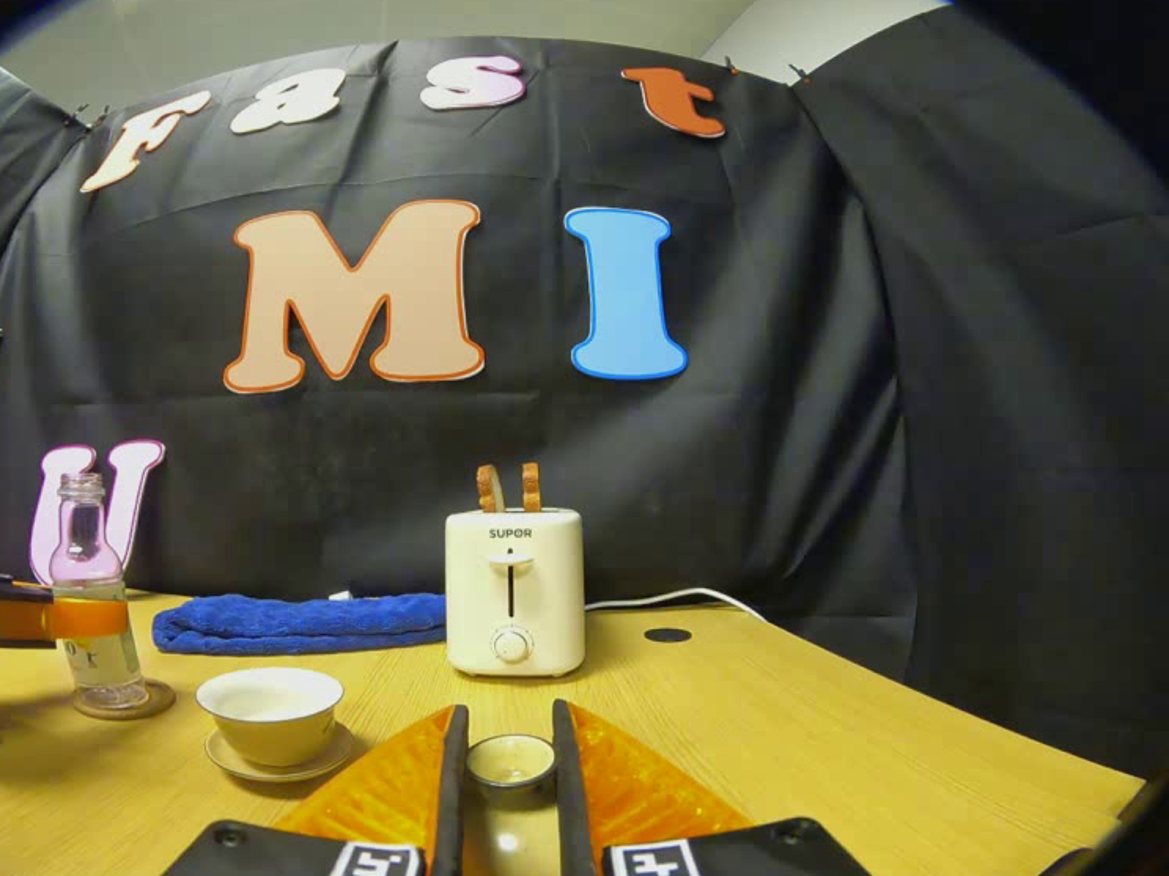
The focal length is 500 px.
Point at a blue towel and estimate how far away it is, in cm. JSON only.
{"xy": [224, 626], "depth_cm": 47.3}
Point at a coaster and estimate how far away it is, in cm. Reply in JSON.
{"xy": [335, 752], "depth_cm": 25.6}
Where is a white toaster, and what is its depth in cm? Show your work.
Position in the image: (510, 548)
Endpoints: (446, 592), (582, 592)
Apparent size = 582 - 446 = 136 px
Actual size ≈ 12.7 cm
Distance from the camera = focal length * actual size / apparent size = 500 * 12.7 / 136 = 46.7 cm
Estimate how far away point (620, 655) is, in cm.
50.5
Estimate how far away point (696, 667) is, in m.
0.44
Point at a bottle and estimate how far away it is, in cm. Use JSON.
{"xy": [106, 670], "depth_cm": 26.6}
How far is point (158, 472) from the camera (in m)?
0.68
